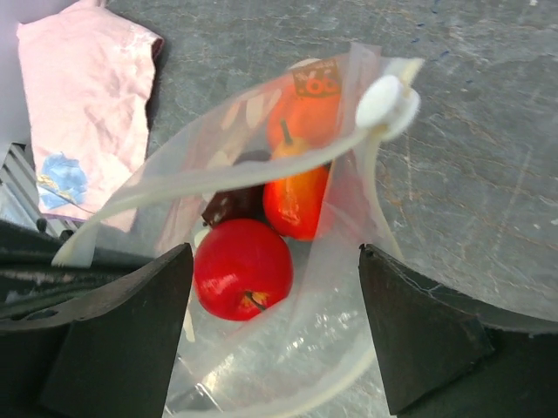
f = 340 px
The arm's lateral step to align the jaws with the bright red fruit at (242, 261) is 0.022m left.
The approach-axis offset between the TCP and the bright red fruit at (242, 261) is 0.037m.
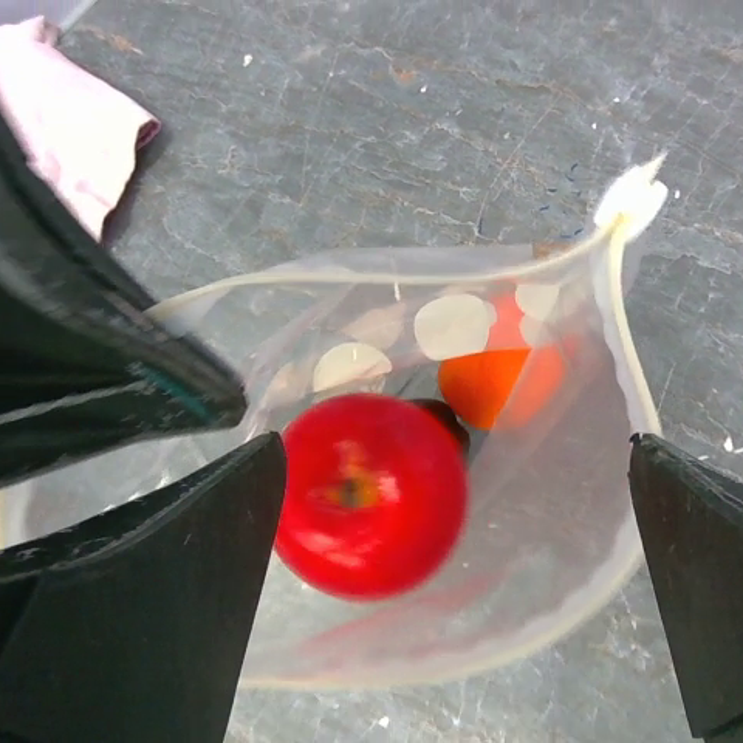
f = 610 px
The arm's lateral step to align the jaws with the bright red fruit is 0.027m left.
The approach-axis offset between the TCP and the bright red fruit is 0.014m.
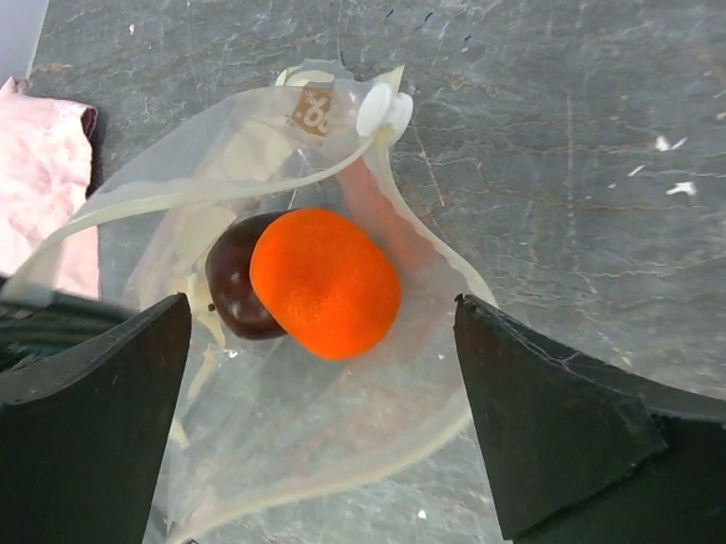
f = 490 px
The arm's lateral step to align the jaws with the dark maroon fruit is 0.047m left.
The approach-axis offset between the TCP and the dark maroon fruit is 0.061m.
